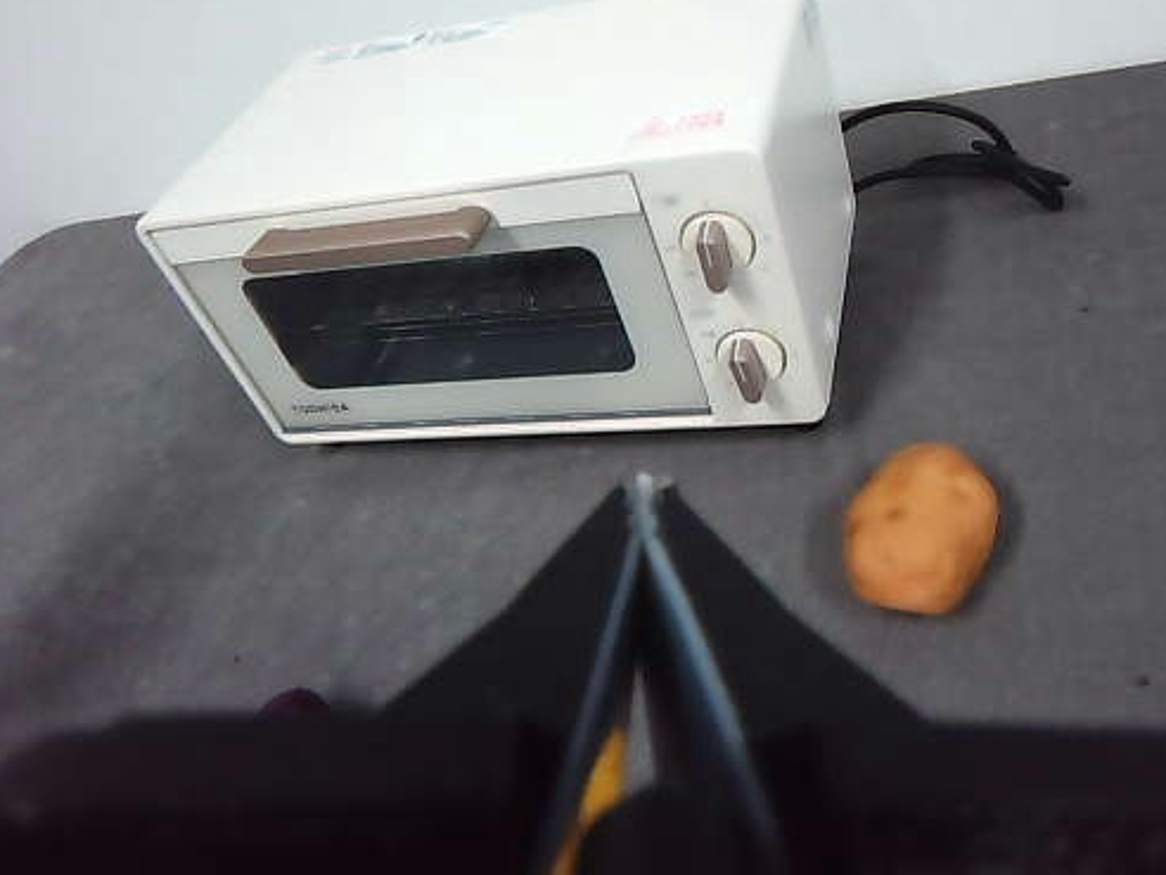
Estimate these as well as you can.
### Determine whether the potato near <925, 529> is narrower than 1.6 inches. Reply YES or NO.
NO.

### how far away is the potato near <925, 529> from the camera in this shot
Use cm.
Approx. 47.8 centimetres.

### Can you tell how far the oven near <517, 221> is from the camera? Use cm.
Approx. 53.4 centimetres.

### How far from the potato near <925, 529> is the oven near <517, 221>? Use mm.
Approx. 243 millimetres.

